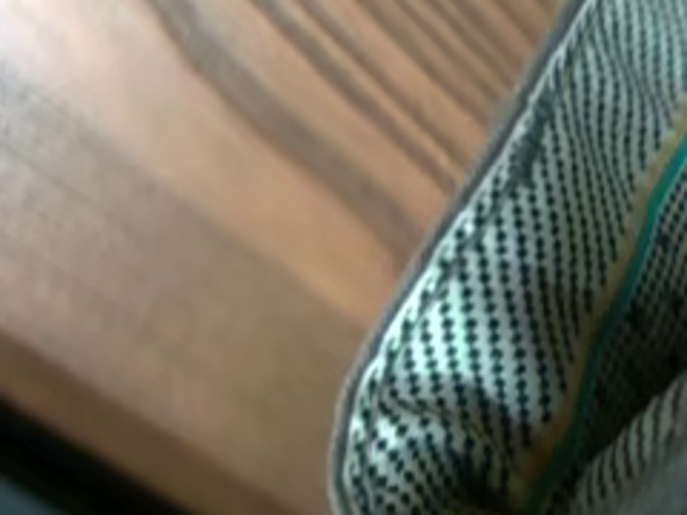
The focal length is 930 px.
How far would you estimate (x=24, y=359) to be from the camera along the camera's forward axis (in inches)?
10.83

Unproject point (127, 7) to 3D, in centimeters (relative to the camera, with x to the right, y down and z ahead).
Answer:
(-4.7, -5.7, 22.6)

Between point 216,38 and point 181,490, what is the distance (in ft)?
0.45

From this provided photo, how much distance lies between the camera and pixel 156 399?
0.28 meters

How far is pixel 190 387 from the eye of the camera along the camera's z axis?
27.2cm

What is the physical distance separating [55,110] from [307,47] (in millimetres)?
63

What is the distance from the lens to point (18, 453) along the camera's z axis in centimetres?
27.4

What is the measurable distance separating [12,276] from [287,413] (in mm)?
79

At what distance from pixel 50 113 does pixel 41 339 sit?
0.212 ft

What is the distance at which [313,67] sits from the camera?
0.23m

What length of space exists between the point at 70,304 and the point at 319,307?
0.211ft

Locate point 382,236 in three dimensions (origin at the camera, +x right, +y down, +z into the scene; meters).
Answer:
(0.011, -0.006, 0.243)

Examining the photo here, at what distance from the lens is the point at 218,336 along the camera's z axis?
26.4 centimetres

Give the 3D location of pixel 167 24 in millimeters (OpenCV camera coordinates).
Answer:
(-39, -54, 226)

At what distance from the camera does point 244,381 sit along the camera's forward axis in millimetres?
270

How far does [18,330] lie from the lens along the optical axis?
0.27m

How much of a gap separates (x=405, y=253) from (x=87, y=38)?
0.295 feet

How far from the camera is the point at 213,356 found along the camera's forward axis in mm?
267
